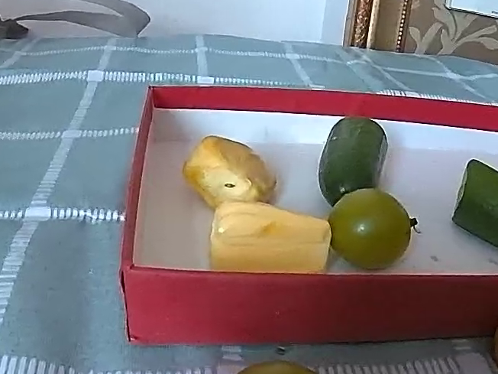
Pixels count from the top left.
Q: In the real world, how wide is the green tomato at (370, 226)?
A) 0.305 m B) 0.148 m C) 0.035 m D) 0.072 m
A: C)
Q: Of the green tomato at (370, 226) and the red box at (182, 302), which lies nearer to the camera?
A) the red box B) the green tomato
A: A)
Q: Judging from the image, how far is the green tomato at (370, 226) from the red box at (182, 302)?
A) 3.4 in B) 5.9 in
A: A)
